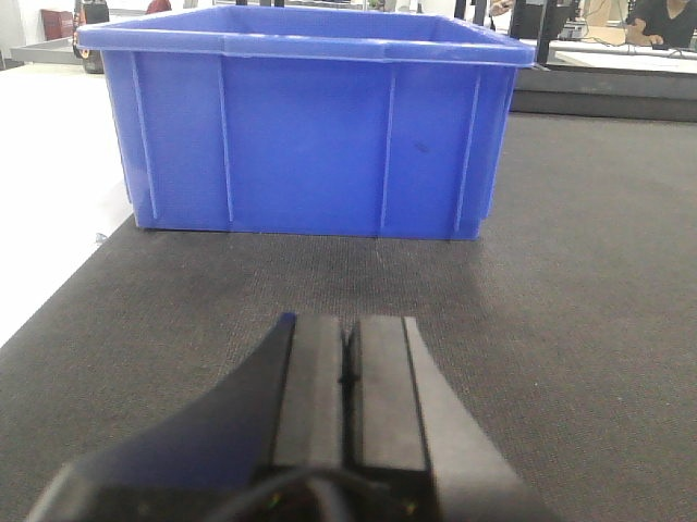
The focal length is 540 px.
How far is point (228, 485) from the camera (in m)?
0.059
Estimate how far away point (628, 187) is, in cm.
65.8
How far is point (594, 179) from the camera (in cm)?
67.9
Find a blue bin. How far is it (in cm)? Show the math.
Location: (306, 143)
Edge pixels: (114, 114), (506, 128)
Apparent span = √((506 − 114)² + (128 − 114)²) = 392 px
Actual span ≈ 32.3 cm
Depth = focal length × actual span ÷ apparent span = 540 × 32.3 ÷ 392 = 44.5 cm
